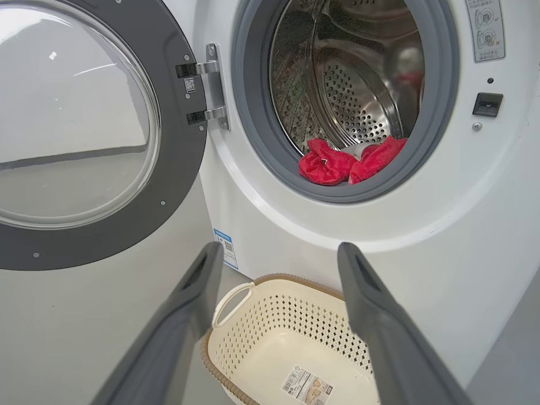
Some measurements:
**Question:** depth from camera for the basket @ (x=282, y=321)
Measure in mm. Reply in plain English. It may not be in the frame, in which case answer "N/A".
**Answer:** The z-distance from the camera to the basket @ (x=282, y=321) is 592 mm.

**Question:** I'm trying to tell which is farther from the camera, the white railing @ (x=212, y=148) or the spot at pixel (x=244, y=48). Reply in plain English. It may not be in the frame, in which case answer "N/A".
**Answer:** N/A

**Question:** what depth is the sticker @ (x=307, y=389) at
Measure in mm. Reply in plain English. It may not be in the frame, in which case answer "N/A".
**Answer:** The distance between the camera and the sticker @ (x=307, y=389) comes out to 496 mm.

**Question:** Where in the image can you see the washing machine? It may not be in the frame, in which case answer "N/A".
**Answer:** (x=424, y=239)

